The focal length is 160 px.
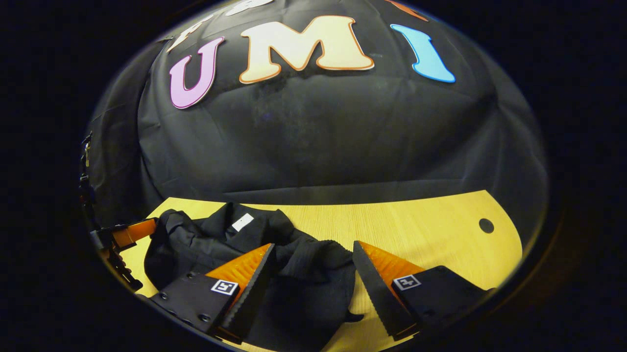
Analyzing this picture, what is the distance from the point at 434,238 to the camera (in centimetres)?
20.2

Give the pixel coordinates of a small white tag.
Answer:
(243,221)

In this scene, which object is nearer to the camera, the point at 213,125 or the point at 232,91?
the point at 232,91

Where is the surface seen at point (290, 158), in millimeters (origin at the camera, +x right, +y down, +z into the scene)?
(-54, -109, 451)

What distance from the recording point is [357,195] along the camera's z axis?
0.496 metres

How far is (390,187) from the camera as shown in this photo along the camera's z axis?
473 mm

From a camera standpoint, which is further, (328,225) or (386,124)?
(386,124)

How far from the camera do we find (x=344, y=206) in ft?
1.076

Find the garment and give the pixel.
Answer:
(294,274)

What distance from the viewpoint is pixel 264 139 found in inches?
16.64

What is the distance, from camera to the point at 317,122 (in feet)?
1.272

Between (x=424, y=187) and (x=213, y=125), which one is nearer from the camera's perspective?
(x=213, y=125)

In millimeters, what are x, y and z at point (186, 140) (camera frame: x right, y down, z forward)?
(-455, -218, 444)

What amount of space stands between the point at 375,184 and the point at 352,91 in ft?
1.037

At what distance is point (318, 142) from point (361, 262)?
372 mm

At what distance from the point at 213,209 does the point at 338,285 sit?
36.4 centimetres

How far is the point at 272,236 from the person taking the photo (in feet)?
0.836

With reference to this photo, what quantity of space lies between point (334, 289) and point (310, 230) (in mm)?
133

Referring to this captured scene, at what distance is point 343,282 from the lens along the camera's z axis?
176mm
